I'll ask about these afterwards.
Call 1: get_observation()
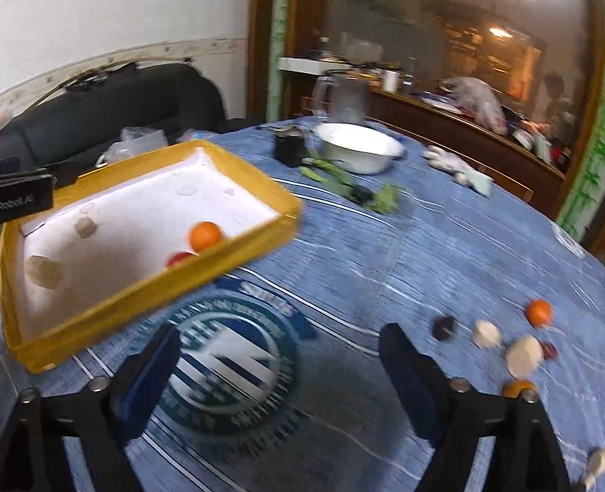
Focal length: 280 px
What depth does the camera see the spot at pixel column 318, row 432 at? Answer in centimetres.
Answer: 15.8
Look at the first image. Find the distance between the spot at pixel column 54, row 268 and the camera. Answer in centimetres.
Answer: 20.0
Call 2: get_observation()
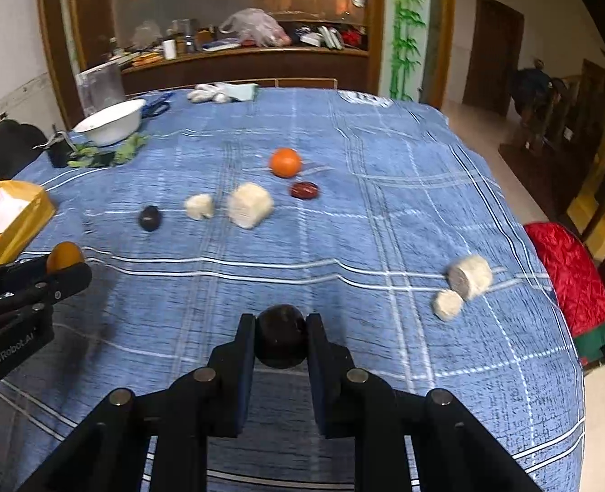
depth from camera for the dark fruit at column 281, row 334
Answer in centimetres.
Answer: 10.4
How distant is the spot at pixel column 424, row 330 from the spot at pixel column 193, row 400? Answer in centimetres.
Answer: 16.9
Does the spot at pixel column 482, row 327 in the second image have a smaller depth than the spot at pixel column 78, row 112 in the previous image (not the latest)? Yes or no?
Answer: Yes
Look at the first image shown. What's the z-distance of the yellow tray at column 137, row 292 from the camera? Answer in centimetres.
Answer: 18.2
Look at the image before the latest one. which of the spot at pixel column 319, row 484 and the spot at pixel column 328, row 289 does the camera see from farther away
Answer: spot at pixel column 328, row 289
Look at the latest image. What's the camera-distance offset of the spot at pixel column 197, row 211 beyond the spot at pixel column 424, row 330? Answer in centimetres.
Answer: 7.4
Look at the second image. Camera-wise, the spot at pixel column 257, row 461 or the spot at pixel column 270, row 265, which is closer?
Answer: spot at pixel column 257, row 461
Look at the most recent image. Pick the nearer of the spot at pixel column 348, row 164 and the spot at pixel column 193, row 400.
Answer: spot at pixel column 193, row 400
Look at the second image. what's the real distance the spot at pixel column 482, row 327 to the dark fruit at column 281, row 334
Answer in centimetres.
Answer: 16.5
